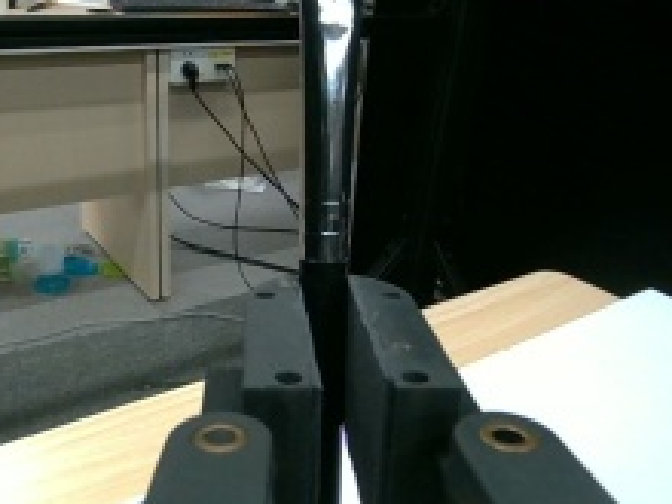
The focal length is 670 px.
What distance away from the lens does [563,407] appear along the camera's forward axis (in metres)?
0.44

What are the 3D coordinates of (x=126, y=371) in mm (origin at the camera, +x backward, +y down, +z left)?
(-1483, 275, 487)

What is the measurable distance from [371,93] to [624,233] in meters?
0.54

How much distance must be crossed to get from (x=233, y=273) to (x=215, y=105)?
552mm

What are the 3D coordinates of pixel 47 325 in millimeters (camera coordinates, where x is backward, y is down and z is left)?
(-1610, 185, 734)

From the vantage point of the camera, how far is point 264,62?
1.60 m

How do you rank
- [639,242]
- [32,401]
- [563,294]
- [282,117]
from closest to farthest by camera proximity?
[563,294], [639,242], [32,401], [282,117]

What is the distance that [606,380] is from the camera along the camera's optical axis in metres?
0.47

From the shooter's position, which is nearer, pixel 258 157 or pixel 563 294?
pixel 563 294

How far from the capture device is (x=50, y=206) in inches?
58.10

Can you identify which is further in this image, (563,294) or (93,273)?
(93,273)

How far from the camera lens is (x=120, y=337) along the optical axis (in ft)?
5.24

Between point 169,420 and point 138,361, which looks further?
point 138,361

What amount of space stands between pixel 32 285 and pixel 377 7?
118.2cm

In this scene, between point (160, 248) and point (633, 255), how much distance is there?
43.28 inches

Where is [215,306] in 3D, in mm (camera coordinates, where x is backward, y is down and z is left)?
(-1765, 149, 330)

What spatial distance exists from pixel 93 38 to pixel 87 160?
508 millimetres

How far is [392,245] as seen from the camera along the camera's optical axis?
60.03 inches

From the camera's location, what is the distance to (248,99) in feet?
5.32

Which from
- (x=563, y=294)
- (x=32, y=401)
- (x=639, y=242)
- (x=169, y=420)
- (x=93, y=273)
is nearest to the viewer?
(x=169, y=420)

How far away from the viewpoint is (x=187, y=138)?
5.210ft

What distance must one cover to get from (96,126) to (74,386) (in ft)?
1.91

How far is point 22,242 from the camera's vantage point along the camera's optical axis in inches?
76.71
